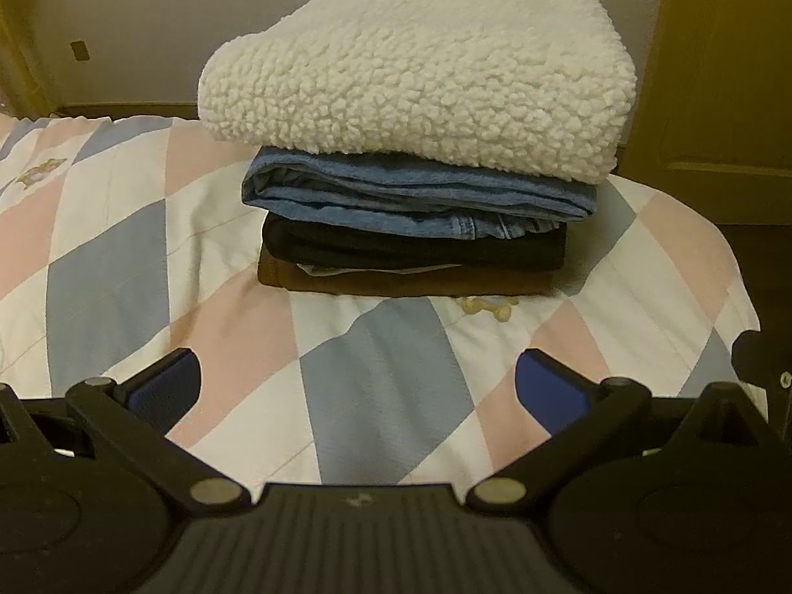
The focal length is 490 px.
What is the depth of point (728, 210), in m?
1.096
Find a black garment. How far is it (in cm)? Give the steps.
Pixel: (312, 244)
Endpoints: (263, 239), (564, 251)
Size in the image = √((564 − 263)² + (251 − 239)²) = 301 px
Real size ≈ 22.3 cm
Distance = focal length × real size / size in the image = 490 × 22.3 / 301 = 36.3 cm
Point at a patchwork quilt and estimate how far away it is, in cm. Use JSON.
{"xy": [41, 256], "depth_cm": 39.7}
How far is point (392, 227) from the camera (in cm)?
32.8
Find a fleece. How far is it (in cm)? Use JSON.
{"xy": [464, 71], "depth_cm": 25.7}
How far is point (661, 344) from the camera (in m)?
0.318
